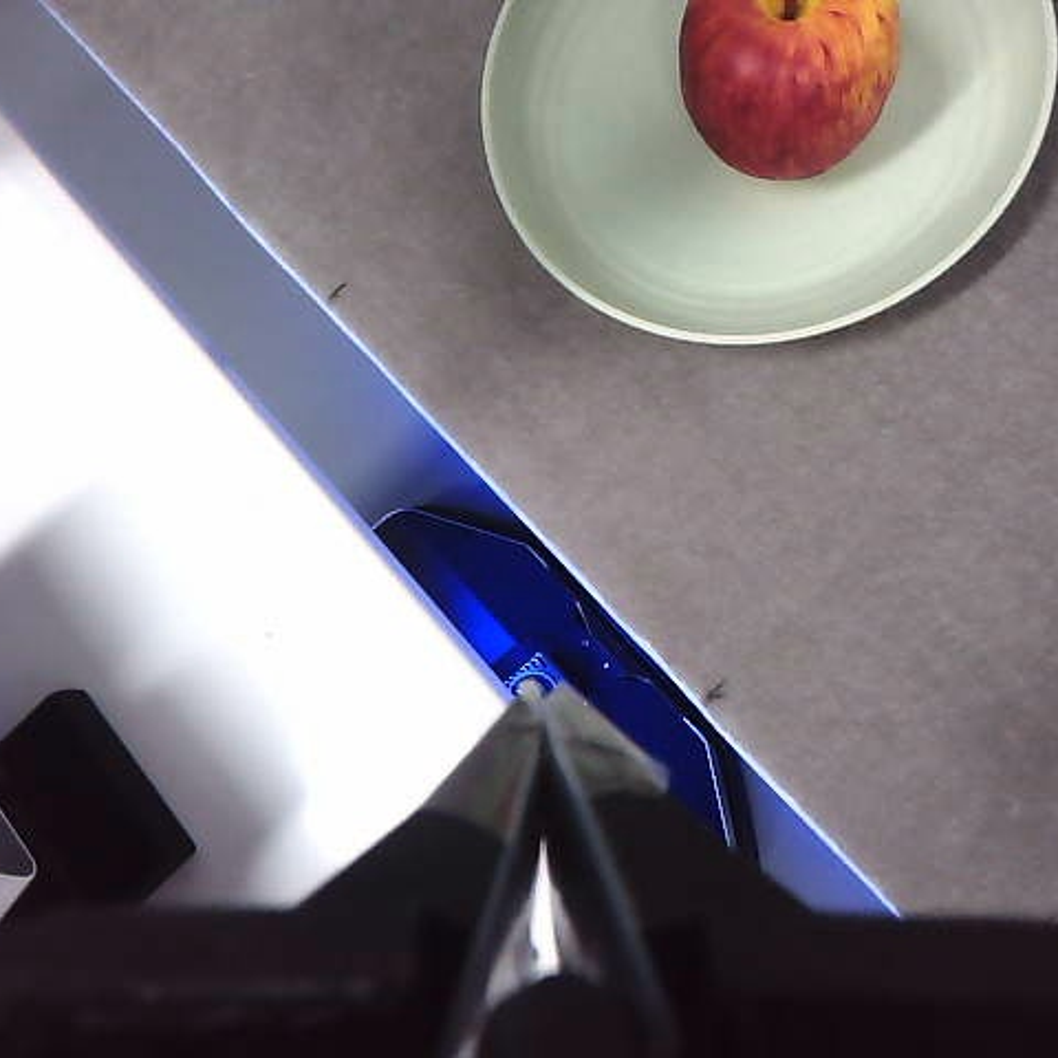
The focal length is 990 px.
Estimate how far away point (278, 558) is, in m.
0.401
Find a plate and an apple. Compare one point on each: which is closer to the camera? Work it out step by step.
Plate: at (706, 221), depth ≈ 38.0 cm
Apple: at (792, 82), depth ≈ 30.7 cm
Depths: 30.7 < 38.0
Closer to the camera: apple
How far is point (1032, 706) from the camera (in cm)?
33.1
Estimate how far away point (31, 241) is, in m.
0.451
